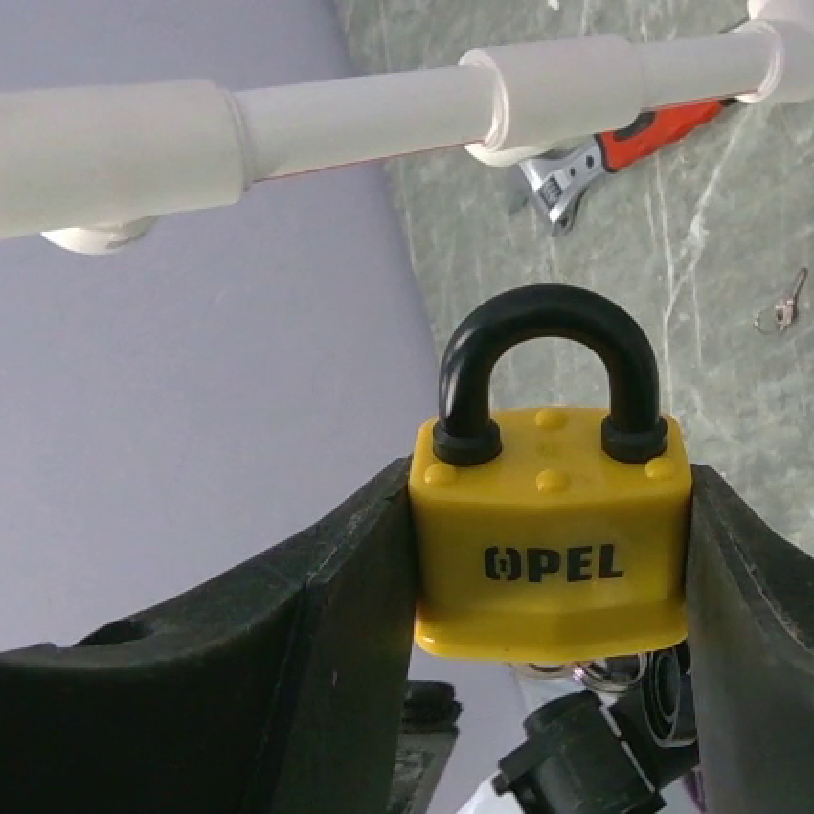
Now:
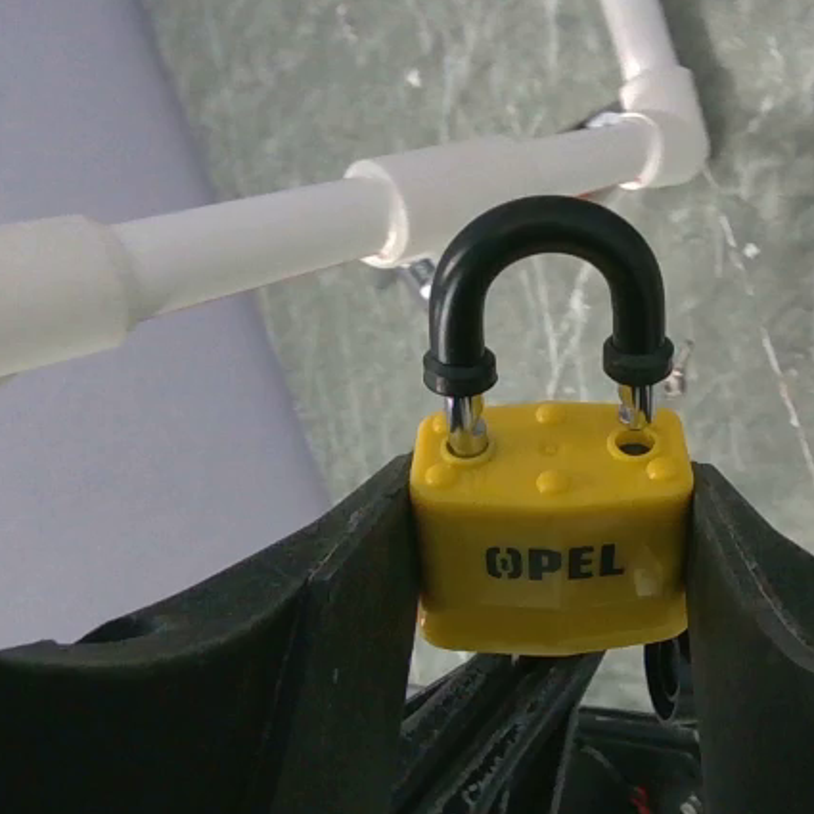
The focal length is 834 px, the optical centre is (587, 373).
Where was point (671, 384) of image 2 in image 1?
[783, 311]
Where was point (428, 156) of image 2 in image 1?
[537, 50]
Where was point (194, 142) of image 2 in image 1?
[355, 72]
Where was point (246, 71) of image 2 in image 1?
[402, 1]
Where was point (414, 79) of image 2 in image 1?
[554, 2]
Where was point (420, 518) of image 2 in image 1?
on the gripper
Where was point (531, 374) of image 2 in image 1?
[649, 300]
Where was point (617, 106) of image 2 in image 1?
[746, 20]
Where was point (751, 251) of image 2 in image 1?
out of view
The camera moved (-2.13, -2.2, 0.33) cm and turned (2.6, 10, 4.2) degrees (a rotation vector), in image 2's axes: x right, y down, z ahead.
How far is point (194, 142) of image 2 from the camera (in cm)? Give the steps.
Same point in image 1: (355, 72)
Lens distortion: small
With the camera's turn undone = (355, 72) rotated by (-2.6, -10, -4.2) degrees = (172, 119)
Disparity in y = 119 - 142 = -23 px
Pixels from centre = 119 - 373 = -254 px
Depth = (focal length × move down - pixels from centre × move ahead) / disparity = (834 × (-2.2) - (-254) × 0.33) / (-23) = (-1834.8 - (-83.82)) / (-23) = -1750.98 / (-23) = 76.1 cm
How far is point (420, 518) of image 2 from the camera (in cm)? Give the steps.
Same point in image 1: it moves with the camera, so can't triangulate
Depth ≈ 12.7 cm
